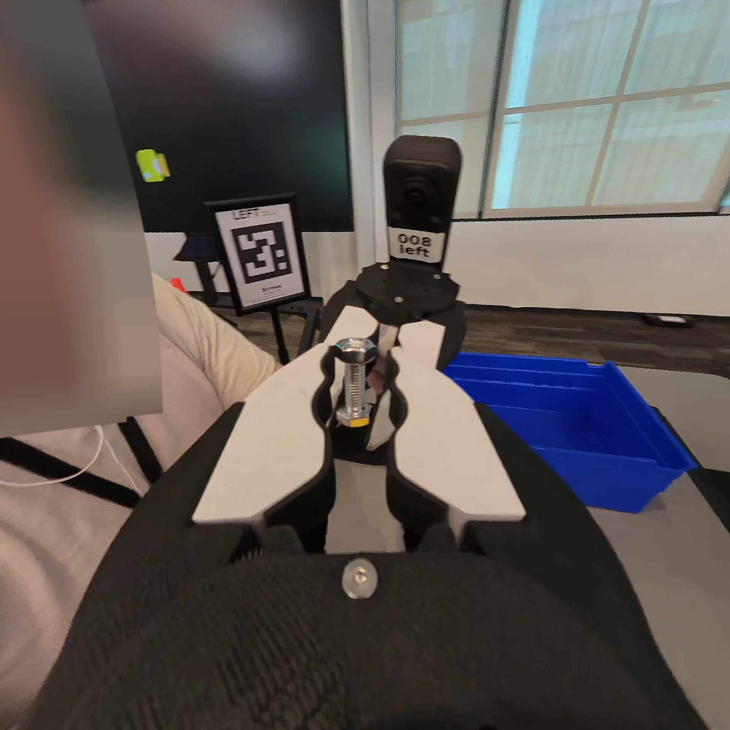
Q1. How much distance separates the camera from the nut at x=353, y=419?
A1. It's about 149mm away.

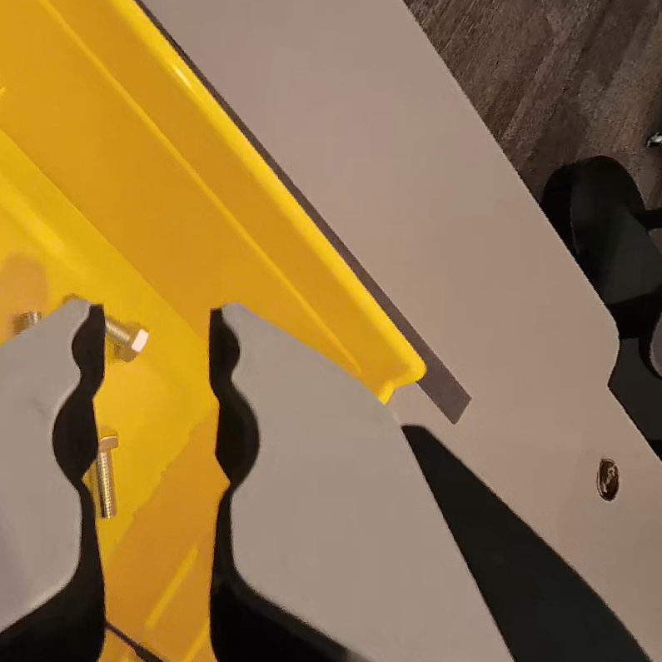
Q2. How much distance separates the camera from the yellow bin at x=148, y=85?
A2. It's about 212mm away.

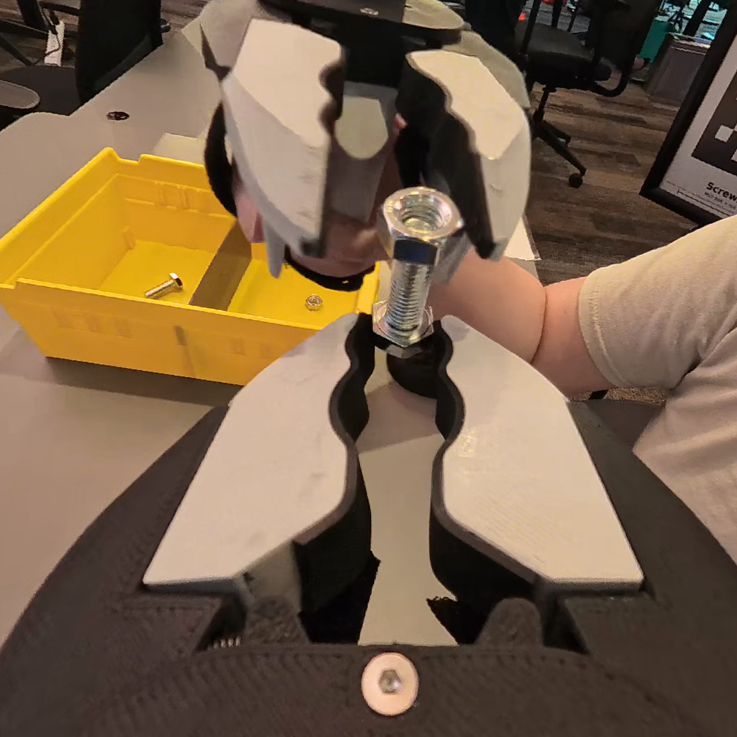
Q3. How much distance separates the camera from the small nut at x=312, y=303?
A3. It's about 527mm away.

